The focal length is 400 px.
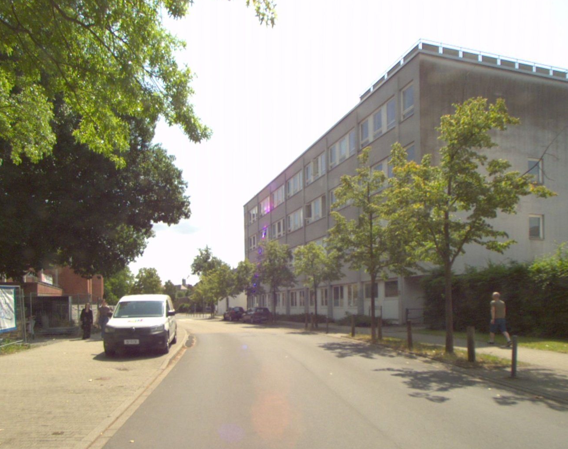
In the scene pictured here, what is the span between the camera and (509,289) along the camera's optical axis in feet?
52.8

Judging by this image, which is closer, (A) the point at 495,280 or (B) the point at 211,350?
(B) the point at 211,350

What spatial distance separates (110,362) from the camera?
1011 centimetres

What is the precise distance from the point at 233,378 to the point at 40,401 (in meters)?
3.79

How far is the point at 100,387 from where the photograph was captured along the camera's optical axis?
23.8ft

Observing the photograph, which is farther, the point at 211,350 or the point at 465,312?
the point at 465,312

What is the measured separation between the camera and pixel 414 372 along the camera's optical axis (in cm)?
890

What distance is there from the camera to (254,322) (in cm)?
3338

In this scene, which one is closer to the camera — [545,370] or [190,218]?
[545,370]

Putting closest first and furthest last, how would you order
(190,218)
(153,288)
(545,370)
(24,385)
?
(24,385) → (545,370) → (190,218) → (153,288)

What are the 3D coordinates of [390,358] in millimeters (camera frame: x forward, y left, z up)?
(11078, -2978, -3812)

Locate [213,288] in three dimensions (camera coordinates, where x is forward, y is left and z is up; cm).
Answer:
(5218, 973, -848)

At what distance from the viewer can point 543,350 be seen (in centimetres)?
1186

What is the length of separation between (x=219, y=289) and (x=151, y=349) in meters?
36.4

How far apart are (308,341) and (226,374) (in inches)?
297

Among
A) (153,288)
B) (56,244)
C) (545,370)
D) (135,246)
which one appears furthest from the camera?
(153,288)

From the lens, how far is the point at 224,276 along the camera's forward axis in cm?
4611

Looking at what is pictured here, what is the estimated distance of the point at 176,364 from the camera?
33.6ft

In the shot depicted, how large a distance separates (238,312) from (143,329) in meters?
30.7

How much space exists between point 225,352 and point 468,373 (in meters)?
7.38

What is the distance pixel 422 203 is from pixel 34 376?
1020 centimetres

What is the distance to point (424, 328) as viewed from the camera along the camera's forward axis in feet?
70.7

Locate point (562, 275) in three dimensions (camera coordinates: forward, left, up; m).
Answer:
(14.34, -9.36, -1.86)
